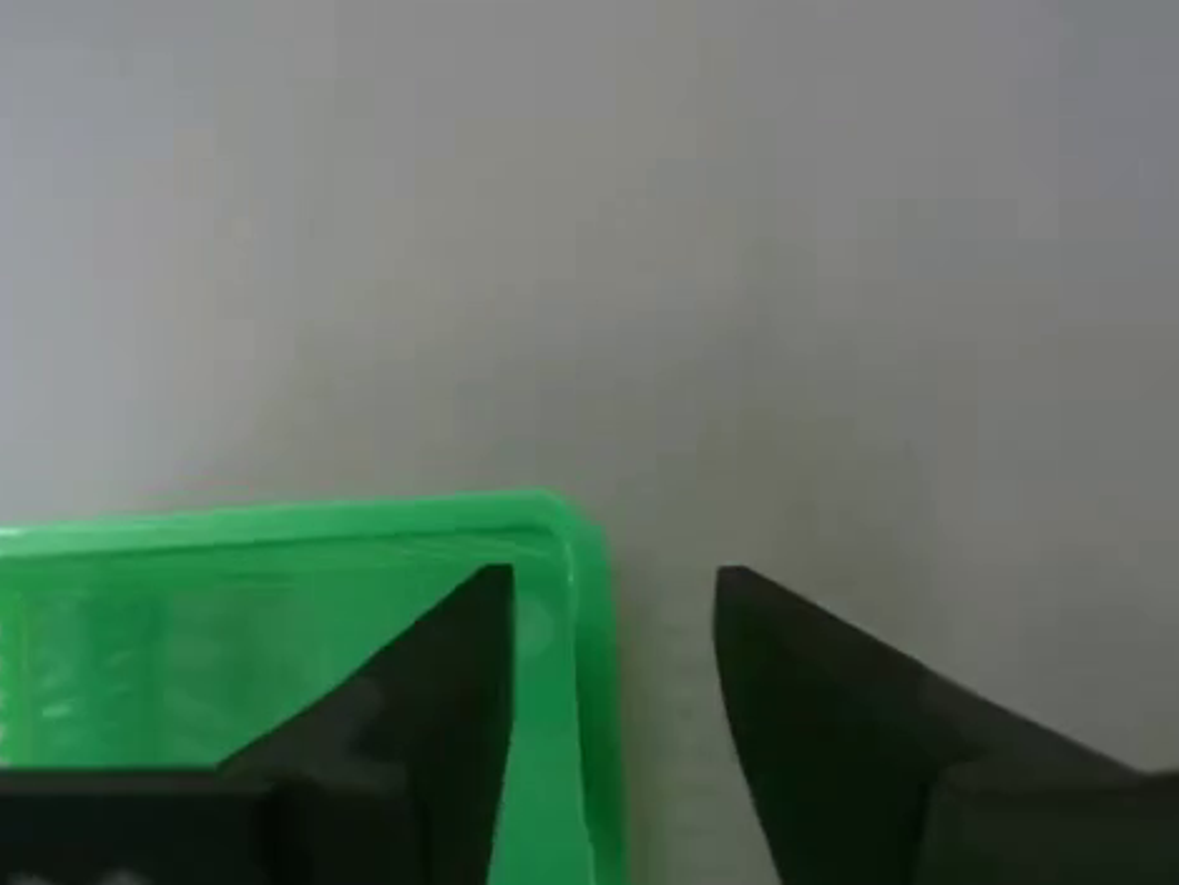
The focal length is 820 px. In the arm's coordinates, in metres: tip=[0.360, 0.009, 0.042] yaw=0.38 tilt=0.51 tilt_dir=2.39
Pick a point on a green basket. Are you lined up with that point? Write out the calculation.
Green basket: pixel (109, 624)
Going straight down, the gripper lands at: (654, 584)
Offset right in the picture ≈ -0.111 m
Offset up in the picture ≈ -0.008 m
Picture right, in the arm's axes = (cos(yaw), sin(yaw)) = (cos(0.38), sin(0.38)) = (0.929, 0.371)
Picture up, in the arm's axes = (-sin(yaw), cos(yaw)) = (-0.371, 0.929)
Move = offset right × picture right + offset up × picture up = -0.111 × (0.929, 0.371) + (-0.008) × (-0.371, 0.929) = (-0.100, -0.049) m
New position = tip + move = (0.360, 0.009) + (-0.100, -0.049) = (0.260, -0.040) m
Length of the move = √((-0.100)² + (-0.049)²) = 0.111 m
Lined up (within 0.02 m)? 0.111 ≥ 0.02, so no
